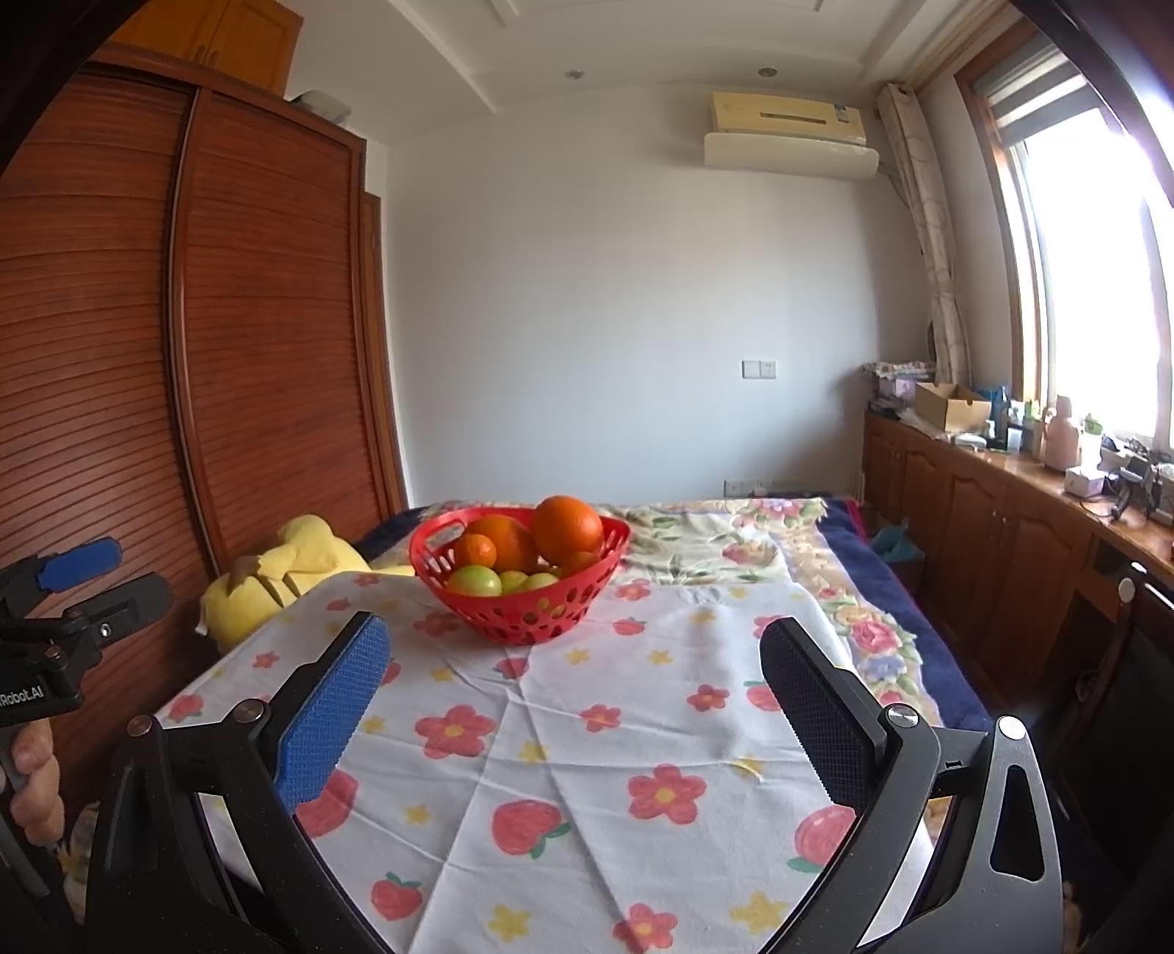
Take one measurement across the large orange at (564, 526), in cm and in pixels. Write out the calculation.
Physical size ≈ 7.8 cm
Opposite edges: (533, 538), (598, 515)
Size in pixels = √((598 − 533)² + (538 − 515)²) = 69 px
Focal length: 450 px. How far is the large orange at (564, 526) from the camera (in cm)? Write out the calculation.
Depth = focal length × physical size ÷ size in pixels = 450 × 7.8 ÷ 69 = 50.9 cm
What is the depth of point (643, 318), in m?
2.030
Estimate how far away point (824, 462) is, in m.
2.061
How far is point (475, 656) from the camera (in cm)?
43.0
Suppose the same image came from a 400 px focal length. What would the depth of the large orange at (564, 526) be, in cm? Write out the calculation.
Depth = focal length × physical size ÷ size in pixels = 400 × 7.8 ÷ 69 = 45.2 cm
